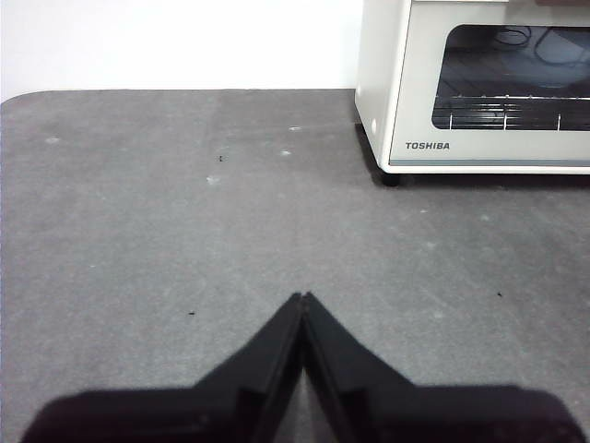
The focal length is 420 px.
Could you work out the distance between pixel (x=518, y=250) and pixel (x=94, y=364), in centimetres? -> It comes to 32.0 centimetres.
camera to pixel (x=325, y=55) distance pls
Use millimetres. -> It's 674 millimetres away.
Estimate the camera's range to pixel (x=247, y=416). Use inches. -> Depth: 2.4 inches.
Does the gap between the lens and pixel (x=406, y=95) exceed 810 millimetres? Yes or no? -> no
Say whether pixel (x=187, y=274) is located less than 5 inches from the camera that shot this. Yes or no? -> no
